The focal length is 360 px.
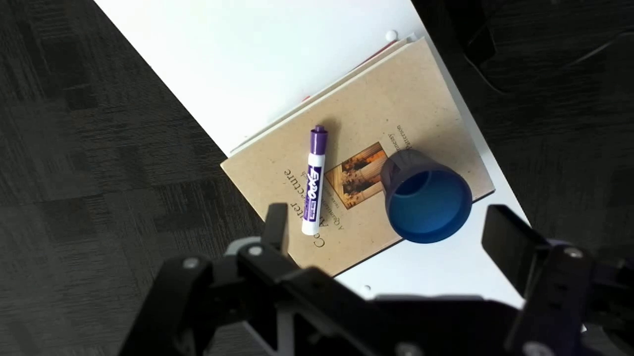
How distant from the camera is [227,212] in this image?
1.205 meters

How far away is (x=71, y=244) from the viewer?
123.2 centimetres

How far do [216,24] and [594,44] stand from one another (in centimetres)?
111.4

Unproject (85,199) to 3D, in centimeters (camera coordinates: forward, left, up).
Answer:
(117.1, 75.1, -6.5)

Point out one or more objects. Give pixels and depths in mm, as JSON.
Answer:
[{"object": "marker", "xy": [315, 180], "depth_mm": 378}, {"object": "small round white knob", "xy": [391, 35], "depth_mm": 436}]

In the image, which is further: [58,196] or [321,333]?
[58,196]

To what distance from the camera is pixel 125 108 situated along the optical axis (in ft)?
3.493

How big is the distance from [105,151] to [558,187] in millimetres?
1460

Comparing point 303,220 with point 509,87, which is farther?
point 509,87

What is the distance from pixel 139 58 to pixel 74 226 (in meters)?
0.617

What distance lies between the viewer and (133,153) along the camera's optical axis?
1.117 meters

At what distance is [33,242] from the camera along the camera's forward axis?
122.6cm

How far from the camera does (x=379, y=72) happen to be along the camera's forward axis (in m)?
0.357

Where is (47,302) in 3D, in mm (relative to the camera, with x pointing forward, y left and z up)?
(1322, 987, -448)

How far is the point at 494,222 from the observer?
0.152 m

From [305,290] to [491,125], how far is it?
1.183 meters

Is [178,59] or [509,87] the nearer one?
[178,59]

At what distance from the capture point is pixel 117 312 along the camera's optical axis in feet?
4.419
